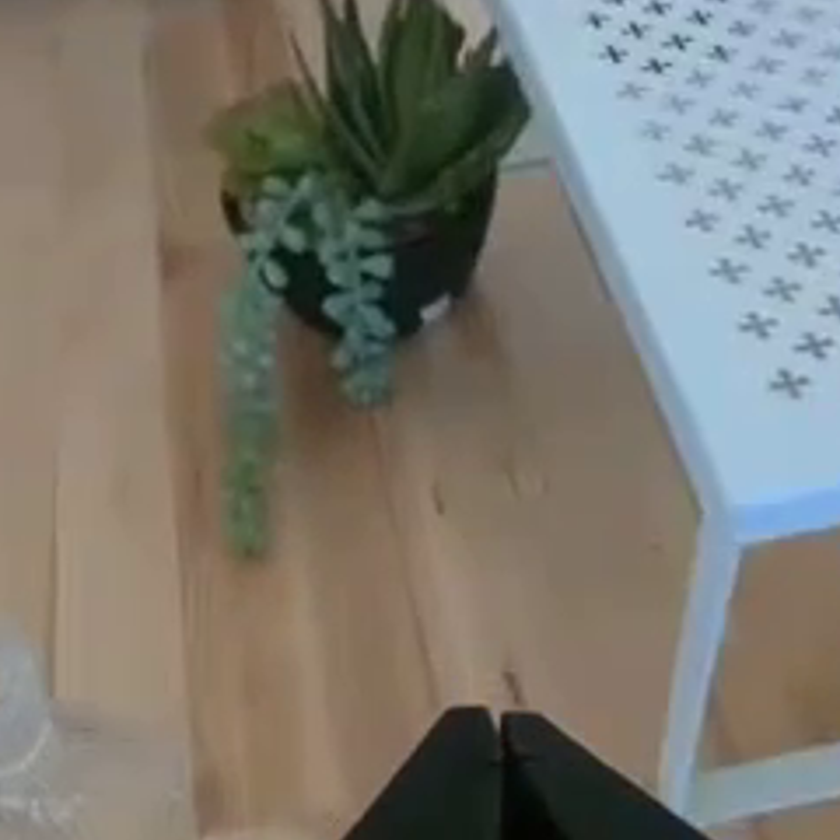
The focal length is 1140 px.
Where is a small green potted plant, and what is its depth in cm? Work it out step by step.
Pixel: (362, 152)
Edges: (226, 178), (426, 325)
Apparent size = sqrt((426 - 226)^2 + (325 - 178)^2) = 248 px
Actual size ≈ 8.8 cm
Depth = focal length * actual size / apparent size = 1140 * 8.8 / 248 = 40.5 cm
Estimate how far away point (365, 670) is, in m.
0.361
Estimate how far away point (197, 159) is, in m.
0.524
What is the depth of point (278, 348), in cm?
44.6
